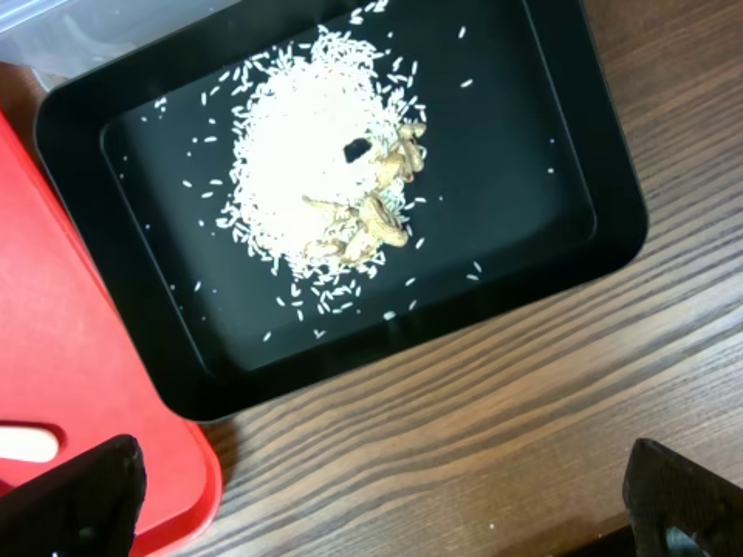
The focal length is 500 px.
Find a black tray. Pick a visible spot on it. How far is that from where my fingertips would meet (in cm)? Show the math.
Where the fingertips would meet: at (382, 461), depth ≈ 9.5 cm
Black tray: at (531, 211), depth ≈ 28.2 cm
Ahead = object depth − fingertip depth = 28.2 − 9.5 = 18.7 cm
Right of the fingertips ≈ 8.3 cm
Down from the fingertips ≈ -7.2 cm
Distance = √(ahead² + right² + down²) = √(18.7² + 8.3² + (-7.2)²) = 21.7 cm
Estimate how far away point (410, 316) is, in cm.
29.3
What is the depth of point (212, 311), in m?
0.30
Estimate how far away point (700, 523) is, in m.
0.07
